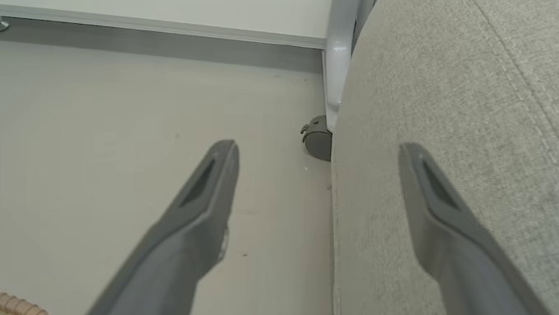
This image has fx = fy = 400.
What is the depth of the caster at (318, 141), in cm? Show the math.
True size ≈ 5.6 cm
Edges: (311, 121), (325, 160)
Apparent size = √((325 − 311)² + (160 − 121)²) = 41 px
Depth = focal length × true size / apparent size = 400 × 5.6 / 41 = 54.6 cm
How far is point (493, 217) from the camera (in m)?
0.137
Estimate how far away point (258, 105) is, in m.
0.619
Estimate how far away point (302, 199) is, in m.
0.498
